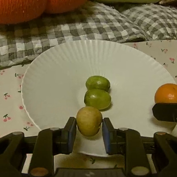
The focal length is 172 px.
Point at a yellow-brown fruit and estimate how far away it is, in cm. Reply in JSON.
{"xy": [89, 121], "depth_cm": 14.0}
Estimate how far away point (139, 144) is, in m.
0.084
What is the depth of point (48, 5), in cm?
28.4
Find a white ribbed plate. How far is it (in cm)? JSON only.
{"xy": [69, 64], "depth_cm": 26.3}
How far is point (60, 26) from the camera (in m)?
0.323
